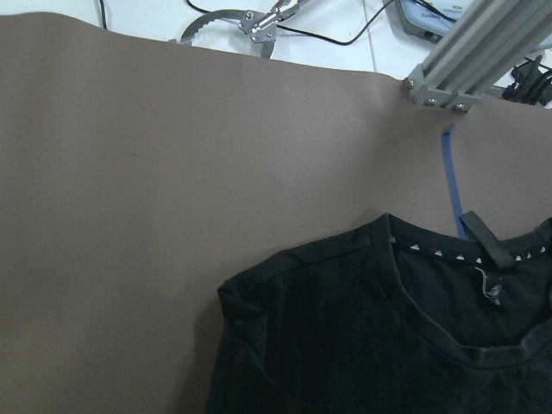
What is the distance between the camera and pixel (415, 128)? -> 38.2 centimeters
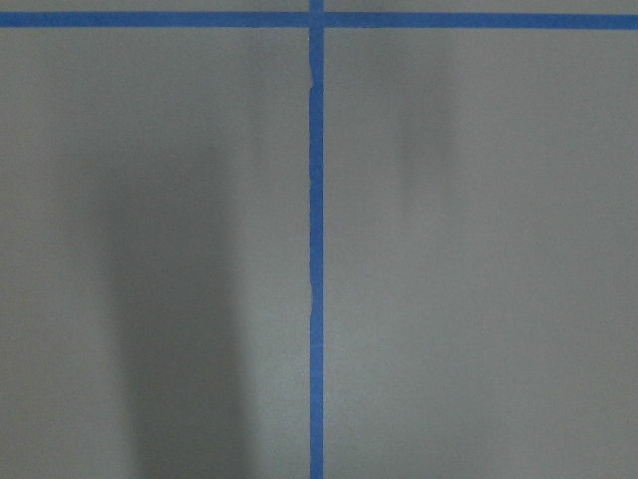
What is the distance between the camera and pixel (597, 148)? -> 32.3 centimeters
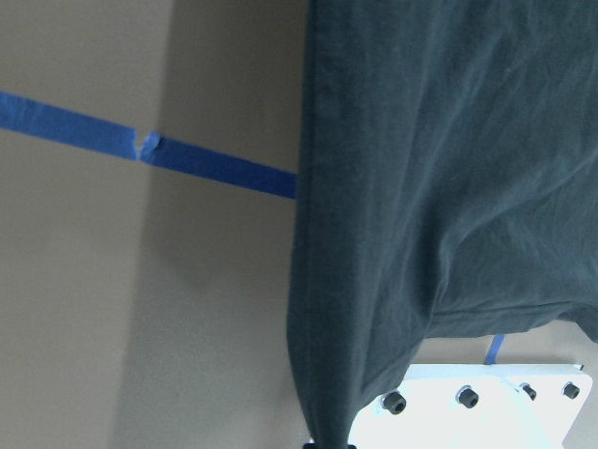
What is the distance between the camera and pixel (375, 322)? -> 19.6 centimeters
